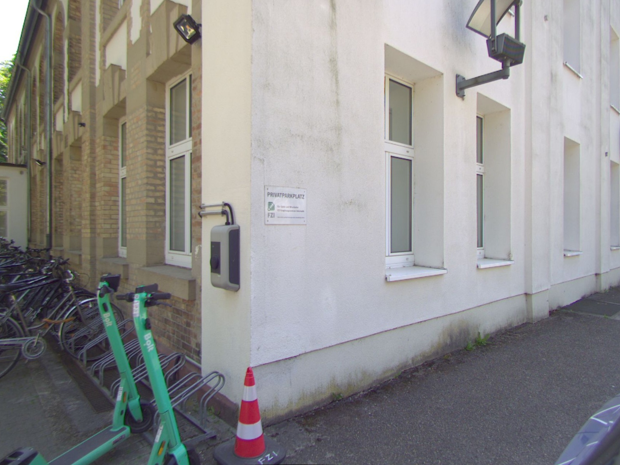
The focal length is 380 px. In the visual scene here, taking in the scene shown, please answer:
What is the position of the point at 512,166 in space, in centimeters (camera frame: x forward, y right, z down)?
(601, 309, -97)

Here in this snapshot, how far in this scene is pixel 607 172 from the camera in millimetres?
9539

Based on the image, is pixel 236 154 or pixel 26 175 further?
pixel 26 175

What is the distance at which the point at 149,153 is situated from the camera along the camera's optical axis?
476 cm

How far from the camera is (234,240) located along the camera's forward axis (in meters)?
2.83

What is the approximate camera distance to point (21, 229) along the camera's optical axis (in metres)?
13.9

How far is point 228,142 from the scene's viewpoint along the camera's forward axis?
3032 millimetres

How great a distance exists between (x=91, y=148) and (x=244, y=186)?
5.11 m

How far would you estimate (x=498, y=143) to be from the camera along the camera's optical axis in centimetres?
614

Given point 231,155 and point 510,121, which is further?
point 510,121

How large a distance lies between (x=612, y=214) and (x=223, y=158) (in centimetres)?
1064

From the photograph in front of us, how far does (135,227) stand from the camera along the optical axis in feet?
16.6

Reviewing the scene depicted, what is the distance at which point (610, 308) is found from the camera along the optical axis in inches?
302

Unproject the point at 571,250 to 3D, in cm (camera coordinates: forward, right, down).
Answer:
(845, 556, 36)

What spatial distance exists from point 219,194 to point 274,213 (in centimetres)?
55

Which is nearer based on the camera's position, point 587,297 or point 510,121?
point 510,121

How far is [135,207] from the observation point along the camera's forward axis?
507 centimetres

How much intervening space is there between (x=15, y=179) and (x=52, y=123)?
525 cm

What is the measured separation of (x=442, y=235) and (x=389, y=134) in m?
1.32

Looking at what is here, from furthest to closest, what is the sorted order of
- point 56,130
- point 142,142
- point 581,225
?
point 56,130 → point 581,225 → point 142,142

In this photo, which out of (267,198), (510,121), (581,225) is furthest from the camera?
(581,225)

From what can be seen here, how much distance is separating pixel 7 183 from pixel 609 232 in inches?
746

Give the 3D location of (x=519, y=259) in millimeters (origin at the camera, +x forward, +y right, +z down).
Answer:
(6106, 3238, 405)
